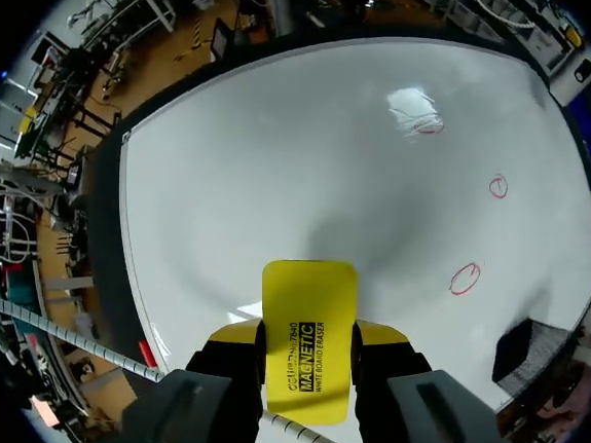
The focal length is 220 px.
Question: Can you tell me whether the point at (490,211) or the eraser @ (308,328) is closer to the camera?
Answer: The eraser @ (308,328).

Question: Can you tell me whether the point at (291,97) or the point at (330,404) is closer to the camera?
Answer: The point at (330,404).

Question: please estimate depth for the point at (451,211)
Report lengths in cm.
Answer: 16.8 centimetres.

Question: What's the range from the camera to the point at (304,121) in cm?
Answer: 19.9 centimetres.

